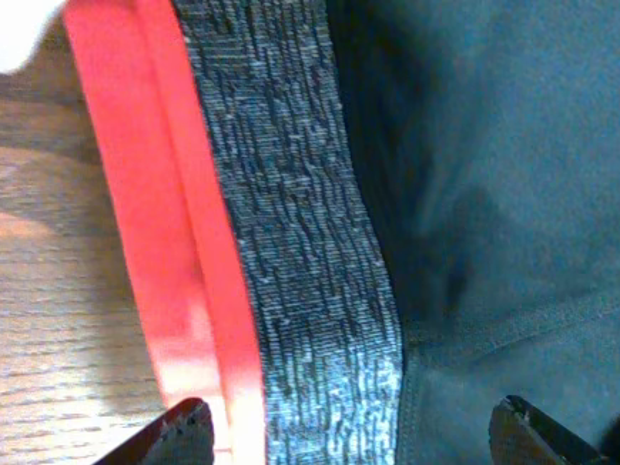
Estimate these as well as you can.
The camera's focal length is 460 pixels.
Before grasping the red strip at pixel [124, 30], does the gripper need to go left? yes
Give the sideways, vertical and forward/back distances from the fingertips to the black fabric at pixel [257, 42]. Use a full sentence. Reaching the black fabric at pixel [257, 42] means the fingers travel 2.2 cm left, 7.0 cm up and 4.9 cm forward.
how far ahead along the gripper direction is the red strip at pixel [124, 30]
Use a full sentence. For the fingertips to be even with the red strip at pixel [124, 30], the arm must advance 4.7 cm.
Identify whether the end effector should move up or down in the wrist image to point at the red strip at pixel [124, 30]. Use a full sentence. For the fingers to point right at the red strip at pixel [124, 30], the wrist-cam view says move up.
